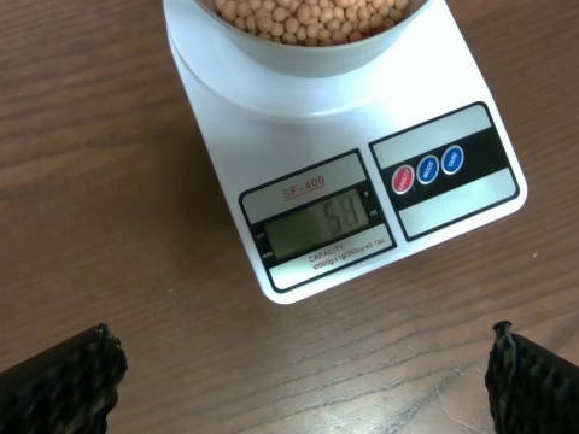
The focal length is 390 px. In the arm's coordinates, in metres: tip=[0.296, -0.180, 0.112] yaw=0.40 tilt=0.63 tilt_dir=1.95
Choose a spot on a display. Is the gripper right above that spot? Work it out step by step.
Display: pixel (333, 217)
Spot straight below the gripper: (303, 319)
Error right in the image ≈ 0.015 m
Error up in the image ≈ 0.053 m
Image right, in the arm's axes = (cos(yaw), sin(yaw)) = (cos(0.40), sin(0.40)) = (0.921, 0.389)
Image up, in the arm's axes = (-sin(yaw), cos(yaw)) = (-0.389, 0.921)
Move = error right × image right + error up × image up = 0.015 × (0.921, 0.389) + 0.053 × (-0.389, 0.921) = (-0.007, 0.055) m
New position = tip + move = (0.296, -0.180) + (-0.007, 0.055) = (0.289, -0.125) m
Distance to move = √((-0.007)² + 0.055²) = 0.055 m
Lined up (within 0.02 m)? 0.055 ≥ 0.02, so no
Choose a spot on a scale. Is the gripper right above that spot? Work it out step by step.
Scale: pixel (366, 162)
Spot straight below the gripper: (303, 319)
Error right in the image ≈ 0.032 m
Error up in the image ≈ 0.082 m
Image right, in the arm's axes = (cos(yaw), sin(yaw)) = (cos(0.40), sin(0.40)) = (0.921, 0.389)
Image up, in the arm's axes = (-sin(yaw), cos(yaw)) = (-0.389, 0.921)
Move = error right × image right + error up × image up = 0.032 × (0.921, 0.389) + 0.082 × (-0.389, 0.921) = (-0.002, 0.088) m
New position = tip + move = (0.296, -0.180) + (-0.002, 0.088) = (0.294, -0.092) m
Distance to move = √((-0.002)² + 0.088²) = 0.088 m
Lined up (within 0.02 m)? 0.088 ≥ 0.02, so no
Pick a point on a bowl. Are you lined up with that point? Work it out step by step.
Bowl: pixel (311, 62)
Spot straight below the gripper: (303, 319)
Error right in the image ≈ 0.003 m
Error up in the image ≈ 0.114 m
Image right, in the arm's axes = (cos(yaw), sin(yaw)) = (cos(0.40), sin(0.40)) = (0.921, 0.389)
Image up, in the arm's axes = (-sin(yaw), cos(yaw)) = (-0.389, 0.921)
Move = error right × image right + error up × image up = 0.003 × (0.921, 0.389) + 0.114 × (-0.389, 0.921) = (-0.042, 0.106) m
New position = tip + move = (0.296, -0.180) + (-0.042, 0.106) = (0.254, -0.074) m
Distance to move = √((-0.042)² + 0.106²) = 0.114 m
Lined up (within 0.02 m)? 0.114 ≥ 0.02, so no
